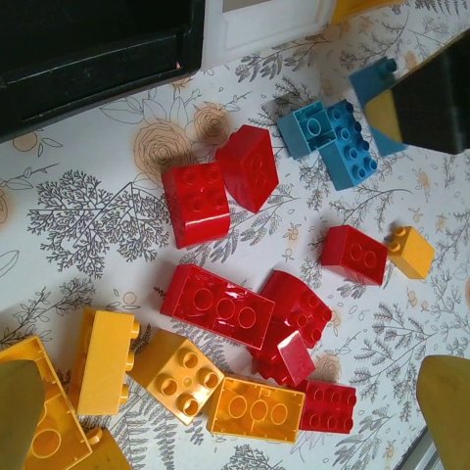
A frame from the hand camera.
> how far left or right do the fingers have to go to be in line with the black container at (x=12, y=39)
11.3 centimetres to the left.
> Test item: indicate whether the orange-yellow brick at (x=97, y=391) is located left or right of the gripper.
Left.
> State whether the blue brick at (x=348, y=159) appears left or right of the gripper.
Right.
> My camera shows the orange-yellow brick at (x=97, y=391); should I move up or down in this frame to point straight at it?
Down.
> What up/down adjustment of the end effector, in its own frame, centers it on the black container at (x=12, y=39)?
7.8 centimetres up.
